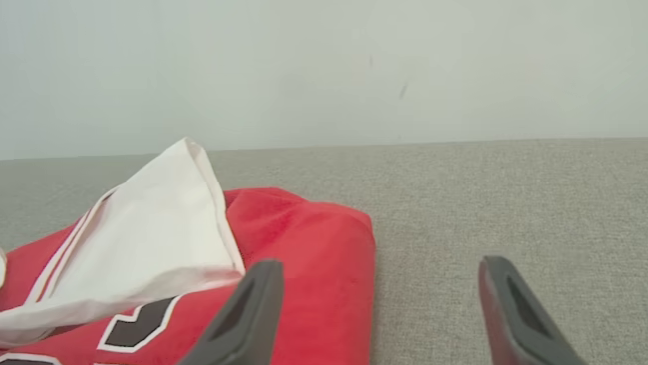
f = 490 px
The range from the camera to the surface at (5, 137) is 76.3 centimetres.
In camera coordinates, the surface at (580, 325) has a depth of 19.4 centimetres.
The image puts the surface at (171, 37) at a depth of 61.8 centimetres.
